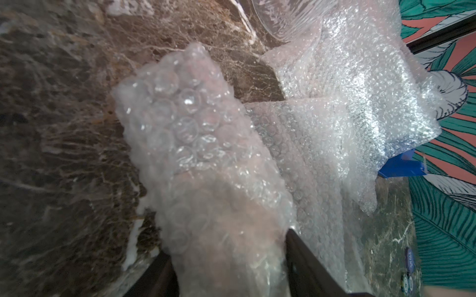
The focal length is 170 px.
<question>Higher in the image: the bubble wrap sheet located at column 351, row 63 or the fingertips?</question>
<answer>In the image, the bubble wrap sheet located at column 351, row 63 appears higher than the fingertips.</answer>
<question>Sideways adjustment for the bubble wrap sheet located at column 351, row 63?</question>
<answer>Something like 18.8 cm right.</answer>
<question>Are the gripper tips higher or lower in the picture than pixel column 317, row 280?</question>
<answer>In the picture, the gripper tips appear higher than pixel column 317, row 280.</answer>
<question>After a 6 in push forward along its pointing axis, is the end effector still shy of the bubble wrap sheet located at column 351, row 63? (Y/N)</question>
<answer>Y.</answer>
